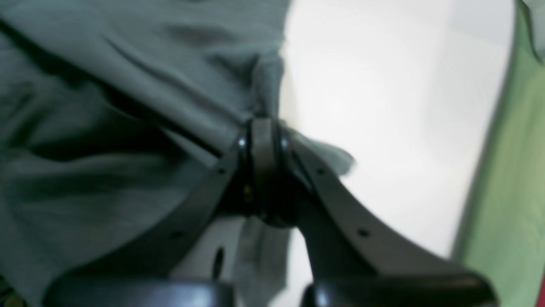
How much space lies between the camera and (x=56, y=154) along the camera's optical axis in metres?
0.146

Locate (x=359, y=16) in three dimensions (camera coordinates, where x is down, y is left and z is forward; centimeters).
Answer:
(-13.9, -8.8, 23.6)

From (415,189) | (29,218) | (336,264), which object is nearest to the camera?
(336,264)

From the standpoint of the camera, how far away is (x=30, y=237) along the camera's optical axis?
13.7 cm

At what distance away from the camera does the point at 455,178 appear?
246 millimetres

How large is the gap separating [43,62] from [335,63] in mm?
222

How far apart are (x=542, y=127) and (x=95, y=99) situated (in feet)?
1.576

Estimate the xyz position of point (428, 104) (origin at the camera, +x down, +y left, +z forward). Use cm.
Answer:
(-5.3, -16.5, 24.7)

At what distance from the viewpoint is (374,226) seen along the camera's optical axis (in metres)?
0.060

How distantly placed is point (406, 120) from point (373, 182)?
0.249ft

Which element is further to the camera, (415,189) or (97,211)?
(415,189)

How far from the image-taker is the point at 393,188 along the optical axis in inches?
8.85

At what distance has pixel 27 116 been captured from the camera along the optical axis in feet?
0.463

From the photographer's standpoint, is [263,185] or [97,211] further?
[97,211]

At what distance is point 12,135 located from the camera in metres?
0.139

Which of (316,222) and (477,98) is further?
(477,98)

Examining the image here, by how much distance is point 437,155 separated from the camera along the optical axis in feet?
0.797

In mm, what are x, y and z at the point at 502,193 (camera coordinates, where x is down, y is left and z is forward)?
(45, -259, 260)

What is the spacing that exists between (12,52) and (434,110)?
13.91 inches

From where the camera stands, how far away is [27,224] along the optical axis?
138mm

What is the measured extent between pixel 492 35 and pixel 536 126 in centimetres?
12.8

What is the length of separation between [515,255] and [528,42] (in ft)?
0.905

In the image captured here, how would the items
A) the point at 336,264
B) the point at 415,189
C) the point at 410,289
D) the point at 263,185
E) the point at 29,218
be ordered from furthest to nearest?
1. the point at 415,189
2. the point at 29,218
3. the point at 263,185
4. the point at 336,264
5. the point at 410,289
